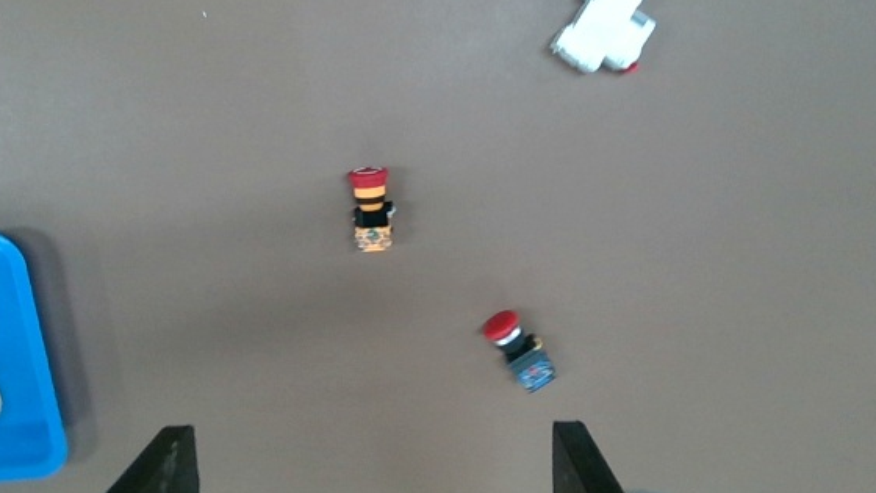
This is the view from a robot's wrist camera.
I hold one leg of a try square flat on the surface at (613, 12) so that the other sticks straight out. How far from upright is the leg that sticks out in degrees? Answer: 1
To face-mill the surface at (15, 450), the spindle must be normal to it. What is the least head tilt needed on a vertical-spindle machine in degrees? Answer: 49
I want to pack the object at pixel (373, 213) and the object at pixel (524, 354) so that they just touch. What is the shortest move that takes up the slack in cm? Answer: 12.5
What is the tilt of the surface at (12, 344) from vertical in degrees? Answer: 89
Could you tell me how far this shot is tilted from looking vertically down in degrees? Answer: 14
